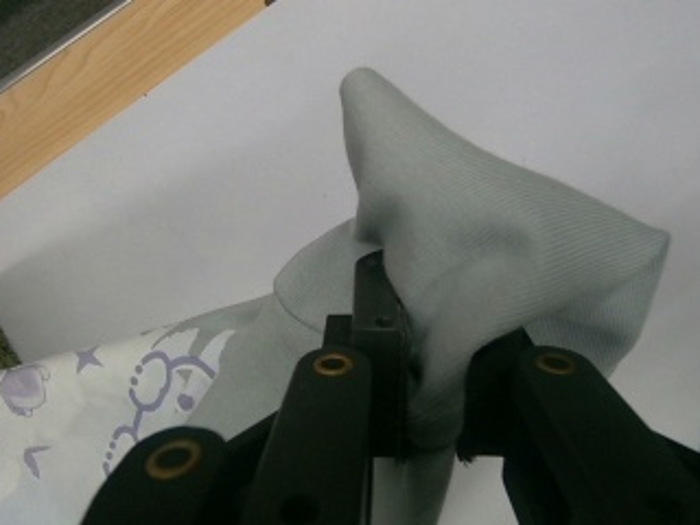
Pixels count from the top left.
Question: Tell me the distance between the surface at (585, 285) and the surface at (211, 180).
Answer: Straight line: 12.1 inches.

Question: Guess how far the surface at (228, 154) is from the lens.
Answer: I'd estimate 13.9 inches.

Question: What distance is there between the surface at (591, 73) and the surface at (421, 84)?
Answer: That's roughly 4.9 inches.

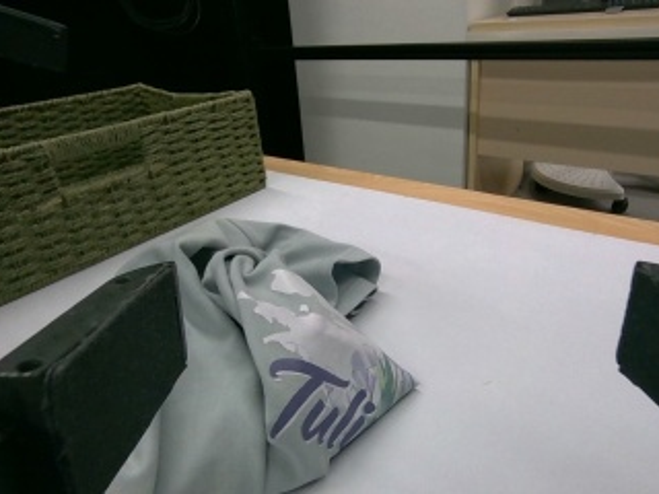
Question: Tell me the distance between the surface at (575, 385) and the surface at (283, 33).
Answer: Straight line: 64.1 inches.

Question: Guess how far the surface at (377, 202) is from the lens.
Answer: I'd estimate 19.6 inches.

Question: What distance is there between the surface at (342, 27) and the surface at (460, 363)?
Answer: That's roughly 57.9 inches.

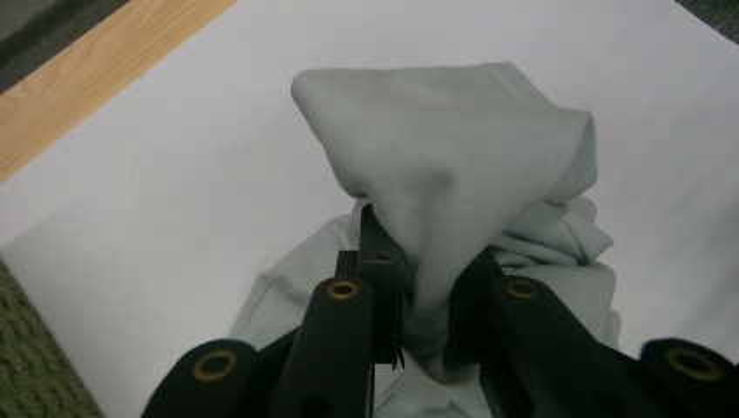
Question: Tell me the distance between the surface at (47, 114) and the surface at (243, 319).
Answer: Straight line: 11.0 inches.

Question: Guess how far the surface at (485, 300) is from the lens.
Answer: I'd estimate 3.0 inches.

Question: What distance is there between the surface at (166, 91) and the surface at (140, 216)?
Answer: That's roughly 4.5 inches.

